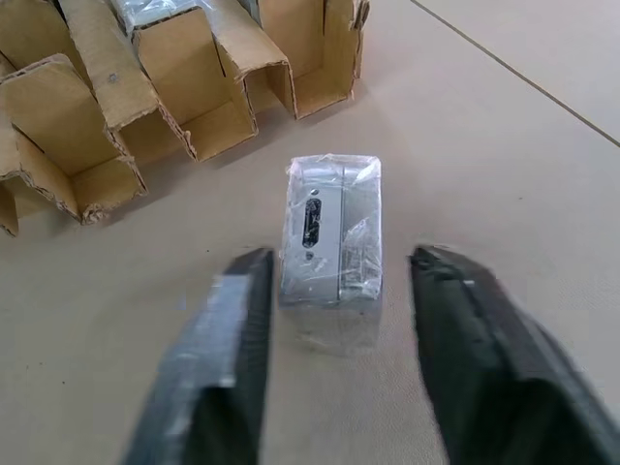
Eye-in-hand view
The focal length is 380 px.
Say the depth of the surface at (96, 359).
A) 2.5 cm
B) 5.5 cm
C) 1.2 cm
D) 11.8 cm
D) 11.8 cm
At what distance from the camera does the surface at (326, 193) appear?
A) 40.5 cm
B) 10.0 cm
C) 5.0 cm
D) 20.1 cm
B) 10.0 cm
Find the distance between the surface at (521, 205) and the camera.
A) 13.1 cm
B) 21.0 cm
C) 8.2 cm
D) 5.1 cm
A) 13.1 cm
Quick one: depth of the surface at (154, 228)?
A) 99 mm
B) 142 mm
B) 142 mm
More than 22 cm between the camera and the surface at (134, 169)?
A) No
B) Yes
A) No
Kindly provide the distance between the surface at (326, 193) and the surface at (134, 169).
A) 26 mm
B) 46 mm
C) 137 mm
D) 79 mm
D) 79 mm
